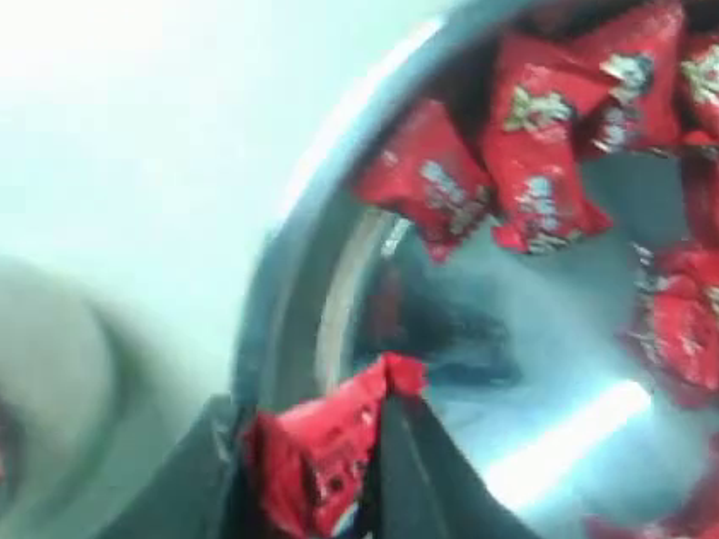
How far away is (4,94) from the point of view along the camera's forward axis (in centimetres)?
22.1

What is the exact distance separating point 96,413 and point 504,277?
10.8 cm

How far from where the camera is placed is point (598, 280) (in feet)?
0.732

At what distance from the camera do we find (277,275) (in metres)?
0.187

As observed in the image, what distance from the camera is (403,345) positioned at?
225 millimetres

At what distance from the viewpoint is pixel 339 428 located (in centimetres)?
10.4

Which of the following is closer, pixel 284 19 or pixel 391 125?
pixel 391 125

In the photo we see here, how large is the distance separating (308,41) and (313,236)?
5.9 centimetres

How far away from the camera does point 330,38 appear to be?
0.216 metres

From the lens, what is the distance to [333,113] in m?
0.218

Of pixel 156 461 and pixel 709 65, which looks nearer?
pixel 709 65

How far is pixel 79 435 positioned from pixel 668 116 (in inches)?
6.07

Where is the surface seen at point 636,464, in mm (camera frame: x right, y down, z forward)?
(72, 51, 227)

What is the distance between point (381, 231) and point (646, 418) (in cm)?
8.5

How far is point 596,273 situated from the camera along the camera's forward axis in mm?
223

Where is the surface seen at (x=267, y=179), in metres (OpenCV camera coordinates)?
(-0.025, -0.024, 0.222)

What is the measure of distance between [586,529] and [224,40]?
0.160 metres

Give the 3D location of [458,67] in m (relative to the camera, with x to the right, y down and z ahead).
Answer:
(0.022, -0.045, 0.188)

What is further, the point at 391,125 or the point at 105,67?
the point at 105,67

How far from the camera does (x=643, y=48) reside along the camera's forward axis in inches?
7.64

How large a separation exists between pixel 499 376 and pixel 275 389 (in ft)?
0.214
